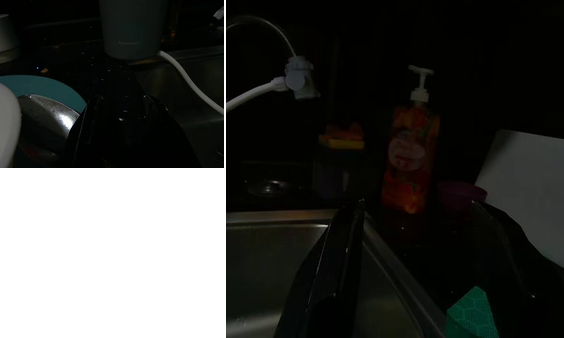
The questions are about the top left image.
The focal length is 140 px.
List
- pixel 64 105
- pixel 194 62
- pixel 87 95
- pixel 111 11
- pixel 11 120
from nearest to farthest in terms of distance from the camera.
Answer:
pixel 11 120
pixel 64 105
pixel 87 95
pixel 111 11
pixel 194 62

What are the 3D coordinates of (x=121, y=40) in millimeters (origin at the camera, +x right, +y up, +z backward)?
(14, 74, -250)

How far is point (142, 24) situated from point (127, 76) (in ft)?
0.294

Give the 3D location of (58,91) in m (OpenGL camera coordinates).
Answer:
(-0.057, -0.009, -0.148)

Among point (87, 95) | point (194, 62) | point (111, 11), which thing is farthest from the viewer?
point (194, 62)

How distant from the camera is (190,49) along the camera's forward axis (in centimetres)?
33.4

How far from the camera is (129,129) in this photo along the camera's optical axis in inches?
5.01

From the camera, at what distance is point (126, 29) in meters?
0.237

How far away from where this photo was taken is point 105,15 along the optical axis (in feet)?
0.799

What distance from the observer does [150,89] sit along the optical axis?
0.324 meters

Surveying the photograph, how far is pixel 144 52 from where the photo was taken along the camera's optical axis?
0.851ft

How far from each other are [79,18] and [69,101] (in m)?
0.286

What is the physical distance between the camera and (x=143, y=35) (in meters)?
0.241

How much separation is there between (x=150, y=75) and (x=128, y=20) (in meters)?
0.129

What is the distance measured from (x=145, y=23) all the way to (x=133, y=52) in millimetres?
52

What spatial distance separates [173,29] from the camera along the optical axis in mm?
315

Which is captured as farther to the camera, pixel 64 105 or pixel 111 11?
pixel 111 11

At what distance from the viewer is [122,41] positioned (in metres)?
0.250

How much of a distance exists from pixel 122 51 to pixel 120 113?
0.471ft

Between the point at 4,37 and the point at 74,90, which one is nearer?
the point at 74,90

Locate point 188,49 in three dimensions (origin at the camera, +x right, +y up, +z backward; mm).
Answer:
(175, 78, -334)

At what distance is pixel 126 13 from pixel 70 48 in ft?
0.564

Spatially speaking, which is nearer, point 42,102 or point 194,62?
point 42,102
